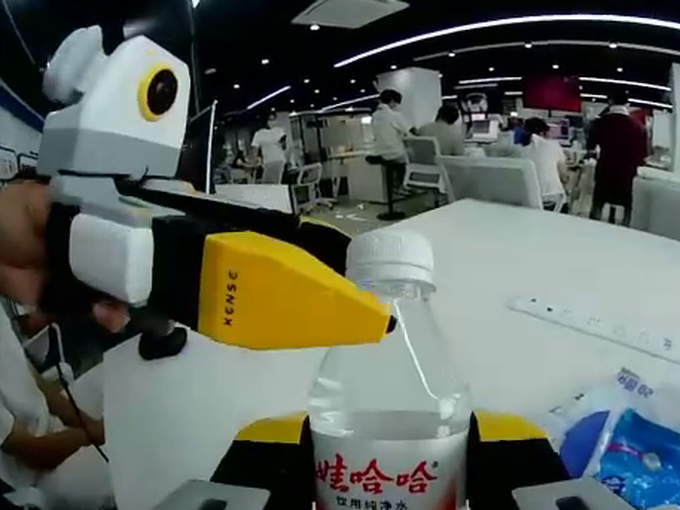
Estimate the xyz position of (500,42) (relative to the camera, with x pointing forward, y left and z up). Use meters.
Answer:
(3.694, -2.386, 3.473)

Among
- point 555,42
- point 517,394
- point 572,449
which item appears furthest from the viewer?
point 555,42

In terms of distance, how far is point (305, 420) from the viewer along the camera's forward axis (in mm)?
92

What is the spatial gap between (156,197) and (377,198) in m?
4.170

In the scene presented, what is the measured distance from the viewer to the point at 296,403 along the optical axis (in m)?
0.324

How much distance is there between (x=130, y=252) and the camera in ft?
0.231

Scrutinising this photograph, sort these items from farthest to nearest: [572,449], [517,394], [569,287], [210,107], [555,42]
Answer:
[555,42], [210,107], [569,287], [517,394], [572,449]

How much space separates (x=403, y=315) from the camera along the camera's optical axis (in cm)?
9.3

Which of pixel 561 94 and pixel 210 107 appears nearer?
pixel 210 107

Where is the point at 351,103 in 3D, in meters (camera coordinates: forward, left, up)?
(5.429, -0.150, 2.844)

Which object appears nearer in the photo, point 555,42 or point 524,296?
point 524,296

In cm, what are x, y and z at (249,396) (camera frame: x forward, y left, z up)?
(34.2, 11.4, -16.7)

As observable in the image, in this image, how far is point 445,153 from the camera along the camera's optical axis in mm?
2708

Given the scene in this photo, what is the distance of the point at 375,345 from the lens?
0.293 ft

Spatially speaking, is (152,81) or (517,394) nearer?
(152,81)

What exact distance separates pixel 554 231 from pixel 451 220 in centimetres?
29.7

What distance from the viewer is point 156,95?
112 millimetres

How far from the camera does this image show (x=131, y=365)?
42.0cm

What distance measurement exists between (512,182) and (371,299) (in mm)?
1033

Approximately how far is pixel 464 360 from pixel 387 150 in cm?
330.2

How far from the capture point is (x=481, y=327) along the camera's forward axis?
1.292ft

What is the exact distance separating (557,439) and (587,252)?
546 mm
